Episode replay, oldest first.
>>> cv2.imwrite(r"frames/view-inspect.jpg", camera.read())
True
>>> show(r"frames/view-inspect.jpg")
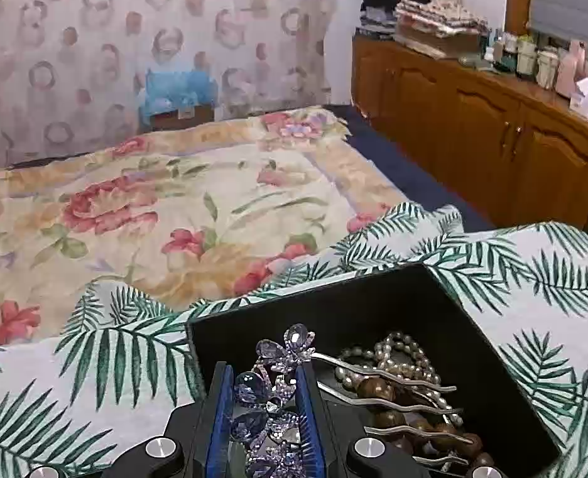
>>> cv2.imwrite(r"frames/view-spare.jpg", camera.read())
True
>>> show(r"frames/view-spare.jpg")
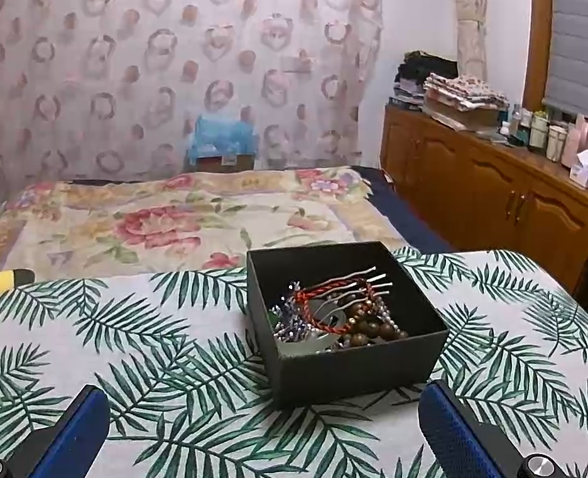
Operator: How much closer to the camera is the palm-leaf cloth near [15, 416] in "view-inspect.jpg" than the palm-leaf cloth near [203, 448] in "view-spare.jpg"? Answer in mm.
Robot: 51 mm
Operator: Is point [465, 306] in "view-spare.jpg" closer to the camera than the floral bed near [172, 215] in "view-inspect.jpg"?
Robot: Yes
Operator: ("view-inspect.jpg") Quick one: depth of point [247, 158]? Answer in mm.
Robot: Approximately 1098 mm
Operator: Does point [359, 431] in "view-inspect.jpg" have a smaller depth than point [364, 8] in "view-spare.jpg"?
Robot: Yes
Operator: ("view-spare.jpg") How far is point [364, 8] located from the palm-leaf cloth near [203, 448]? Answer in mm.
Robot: Approximately 2294 mm
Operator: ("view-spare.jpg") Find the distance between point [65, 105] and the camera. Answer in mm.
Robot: Approximately 1720 mm
